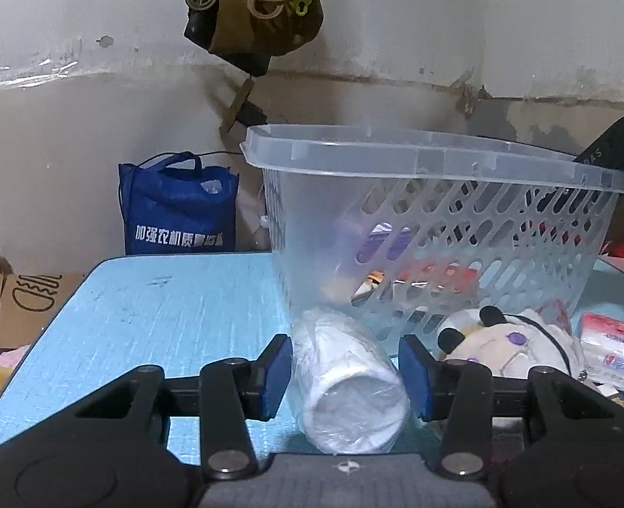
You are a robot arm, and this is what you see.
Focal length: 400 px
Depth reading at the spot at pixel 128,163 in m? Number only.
0.785

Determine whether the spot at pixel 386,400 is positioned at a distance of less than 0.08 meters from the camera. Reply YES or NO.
NO.

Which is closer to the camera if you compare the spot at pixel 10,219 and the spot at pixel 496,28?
spot at pixel 10,219

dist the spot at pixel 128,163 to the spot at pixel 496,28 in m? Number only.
1.193

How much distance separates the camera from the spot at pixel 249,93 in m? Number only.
0.833

